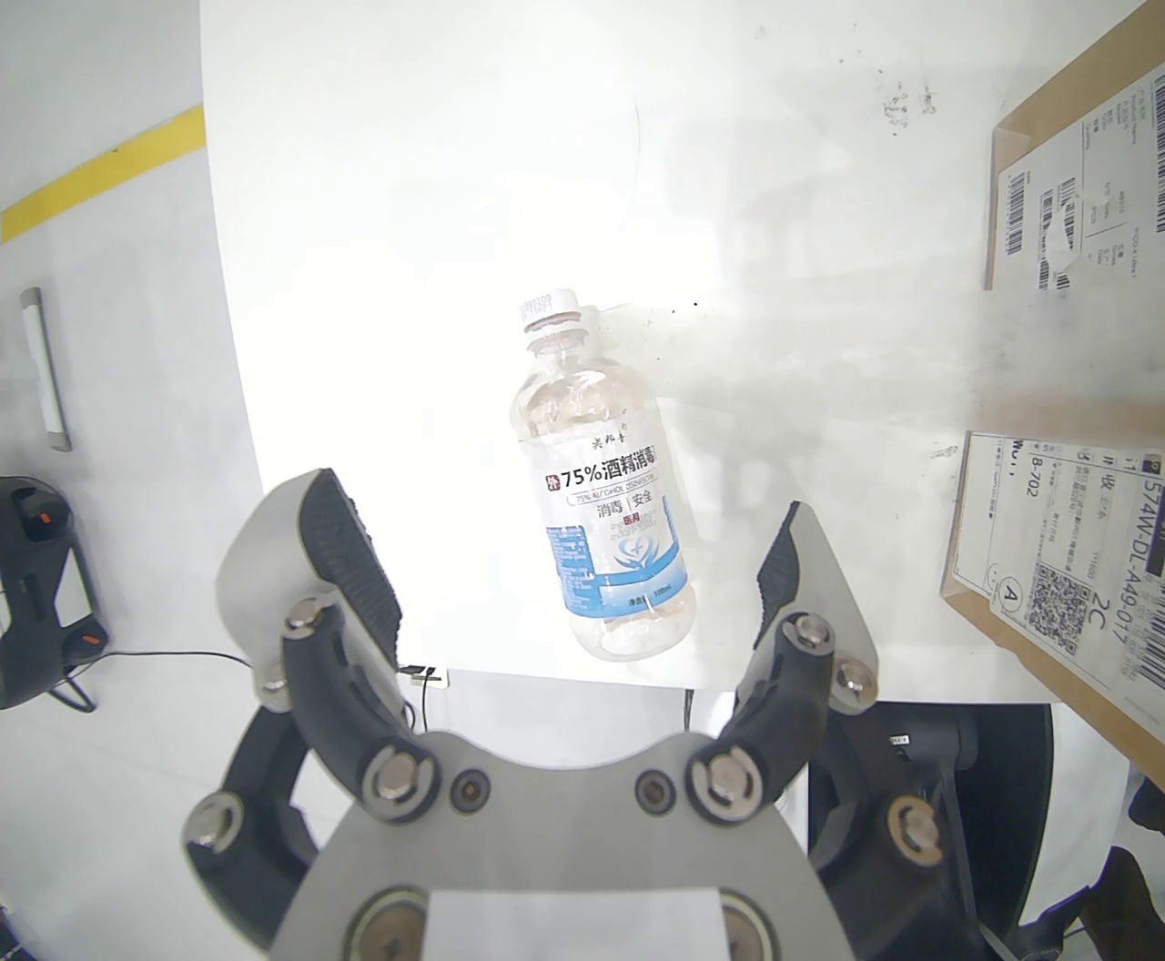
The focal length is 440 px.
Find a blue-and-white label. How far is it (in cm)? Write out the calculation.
Pixel: (604, 485)
Endpoints: (590, 425), (638, 612)
Size in pixels = √((638 − 590)² + (612 − 425)²) = 193 px
Physical size ≈ 8.9 cm
Distance from the camera = focal length × physical size / size in pixels = 440 × 8.9 / 193 = 20.3 cm
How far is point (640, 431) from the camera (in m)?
0.193
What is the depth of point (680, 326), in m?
0.230
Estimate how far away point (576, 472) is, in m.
0.189
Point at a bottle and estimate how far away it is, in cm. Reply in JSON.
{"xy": [588, 425], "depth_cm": 18.5}
